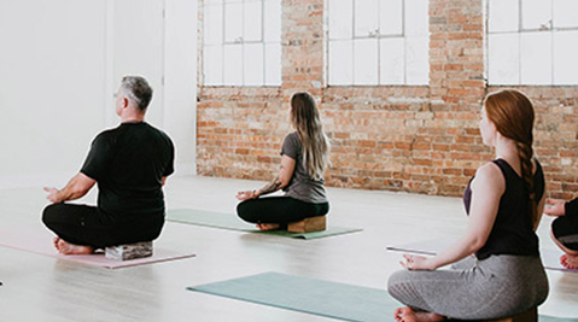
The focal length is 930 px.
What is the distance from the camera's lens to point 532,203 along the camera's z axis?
362 centimetres

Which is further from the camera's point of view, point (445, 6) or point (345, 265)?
point (445, 6)

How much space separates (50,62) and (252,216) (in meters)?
4.38

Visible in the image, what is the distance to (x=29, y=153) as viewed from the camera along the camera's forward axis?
9.80m

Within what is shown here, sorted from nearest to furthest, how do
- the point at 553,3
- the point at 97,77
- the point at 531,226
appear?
1. the point at 531,226
2. the point at 553,3
3. the point at 97,77

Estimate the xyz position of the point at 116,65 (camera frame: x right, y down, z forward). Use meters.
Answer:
(-1.99, -1.10, 10.62)

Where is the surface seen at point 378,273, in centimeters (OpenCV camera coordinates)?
(49, 61, 511)

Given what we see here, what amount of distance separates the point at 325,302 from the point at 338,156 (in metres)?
5.92

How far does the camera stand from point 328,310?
4.13 metres

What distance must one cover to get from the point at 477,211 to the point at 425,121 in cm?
607

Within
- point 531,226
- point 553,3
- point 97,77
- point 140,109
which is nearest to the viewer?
point 531,226

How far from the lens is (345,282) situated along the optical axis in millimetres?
4803

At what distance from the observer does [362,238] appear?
21.1 feet

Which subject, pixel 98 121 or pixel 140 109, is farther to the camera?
pixel 98 121

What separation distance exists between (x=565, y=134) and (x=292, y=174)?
326cm

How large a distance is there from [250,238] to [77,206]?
4.61 feet

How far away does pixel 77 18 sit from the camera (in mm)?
10202

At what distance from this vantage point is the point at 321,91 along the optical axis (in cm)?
1027

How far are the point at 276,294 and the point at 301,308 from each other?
31cm

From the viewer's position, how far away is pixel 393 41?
385 inches

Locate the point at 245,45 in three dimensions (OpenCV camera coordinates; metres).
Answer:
(-0.52, -1.39, 11.13)

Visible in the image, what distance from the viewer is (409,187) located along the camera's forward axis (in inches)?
379

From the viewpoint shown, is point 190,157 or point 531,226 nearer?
point 531,226
